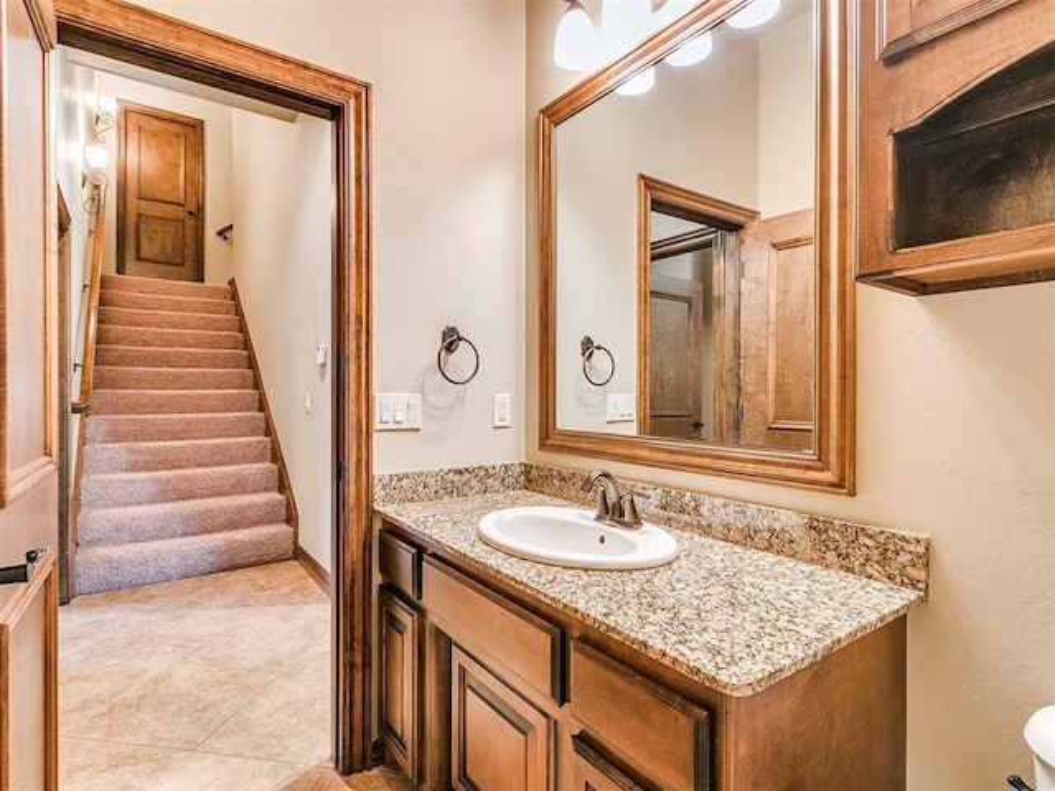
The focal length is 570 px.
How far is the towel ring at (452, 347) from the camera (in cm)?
193.2
